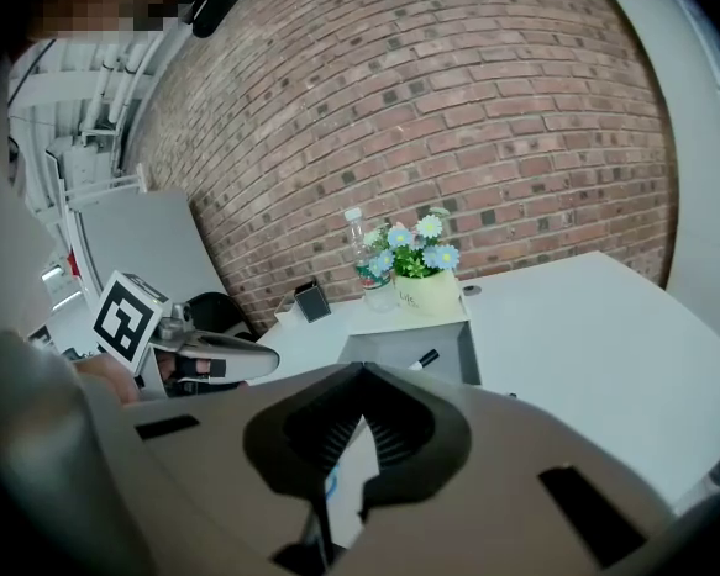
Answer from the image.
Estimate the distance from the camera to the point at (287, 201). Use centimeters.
60.2 cm.
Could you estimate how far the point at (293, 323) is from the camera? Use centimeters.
68.0 cm.
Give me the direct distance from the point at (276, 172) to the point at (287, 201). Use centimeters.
11.7 cm.
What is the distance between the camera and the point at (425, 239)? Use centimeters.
27.7 cm.
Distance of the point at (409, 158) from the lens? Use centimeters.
43.7 cm.
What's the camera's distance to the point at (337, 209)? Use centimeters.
56.6 cm.
